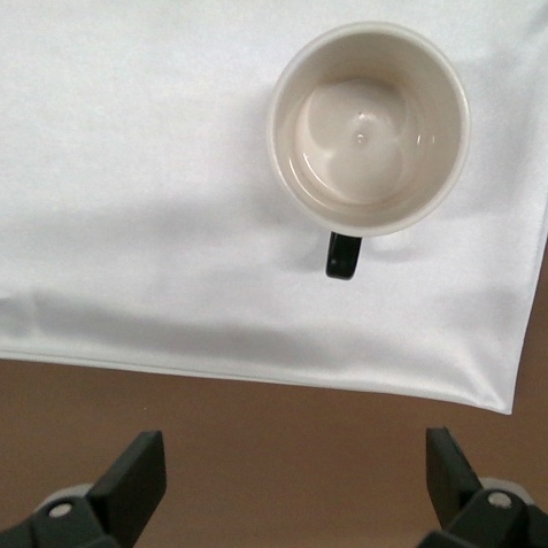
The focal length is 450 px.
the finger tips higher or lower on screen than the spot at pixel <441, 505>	Higher.
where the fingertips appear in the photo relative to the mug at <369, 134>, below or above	Below.
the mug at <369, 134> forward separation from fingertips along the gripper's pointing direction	5.5 inches.
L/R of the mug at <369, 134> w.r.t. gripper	Right.
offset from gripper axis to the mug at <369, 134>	Right by 1.6 inches, up by 5.3 inches.
